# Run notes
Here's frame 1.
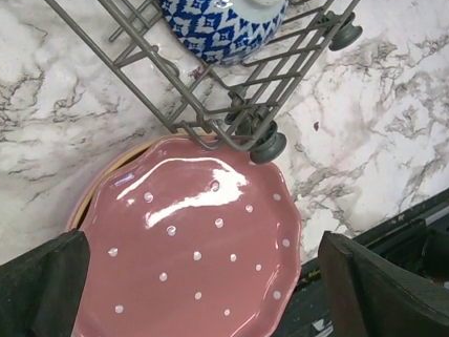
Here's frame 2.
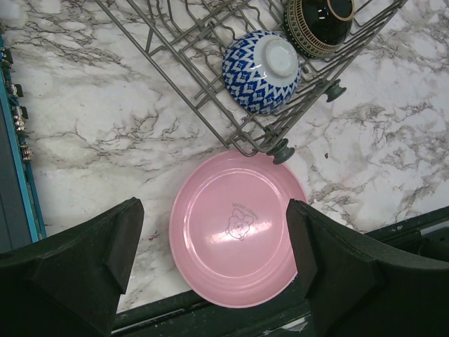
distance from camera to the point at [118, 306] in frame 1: 29.0 centimetres
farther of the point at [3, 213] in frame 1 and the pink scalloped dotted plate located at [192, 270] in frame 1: the pink scalloped dotted plate located at [192, 270] in frame 1
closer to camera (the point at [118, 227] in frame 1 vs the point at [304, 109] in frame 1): the point at [118, 227] in frame 1
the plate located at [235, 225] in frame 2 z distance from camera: 37.3 centimetres
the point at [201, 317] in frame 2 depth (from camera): 34.8 centimetres
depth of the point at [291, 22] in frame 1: 41.0 centimetres
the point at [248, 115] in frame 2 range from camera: 39.5 centimetres
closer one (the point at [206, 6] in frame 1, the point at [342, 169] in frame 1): the point at [206, 6] in frame 1
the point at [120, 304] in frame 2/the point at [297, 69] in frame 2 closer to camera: the point at [120, 304] in frame 2
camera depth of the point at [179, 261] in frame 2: 32.1 centimetres
